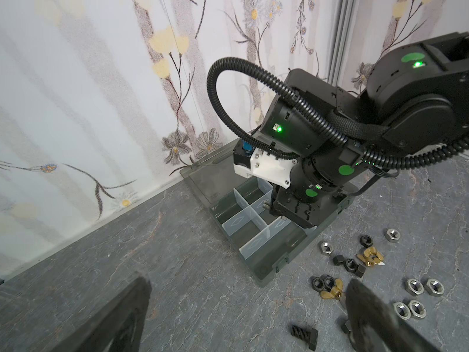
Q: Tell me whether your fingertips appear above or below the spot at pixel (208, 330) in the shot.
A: above
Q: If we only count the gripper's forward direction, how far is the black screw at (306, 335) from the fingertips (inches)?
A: ~4.4 inches
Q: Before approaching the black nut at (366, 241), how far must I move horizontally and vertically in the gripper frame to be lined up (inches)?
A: 10.2 inches to the right, 8.7 inches down
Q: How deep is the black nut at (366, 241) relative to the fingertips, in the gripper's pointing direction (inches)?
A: ~9.8 inches
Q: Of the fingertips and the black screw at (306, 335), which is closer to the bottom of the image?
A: the black screw at (306, 335)
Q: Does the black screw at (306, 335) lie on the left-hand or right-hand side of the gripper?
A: right
